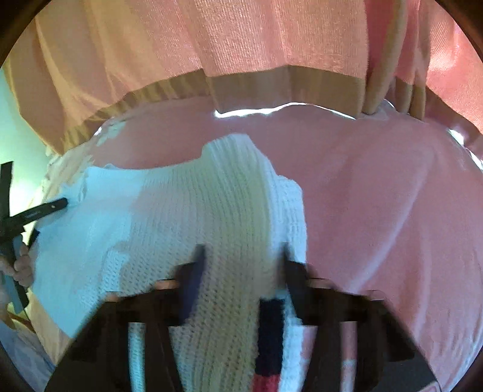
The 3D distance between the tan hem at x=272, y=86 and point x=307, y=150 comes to 4.9 in.
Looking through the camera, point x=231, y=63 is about 8.6 in away.
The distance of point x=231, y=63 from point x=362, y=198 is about 9.7 in.
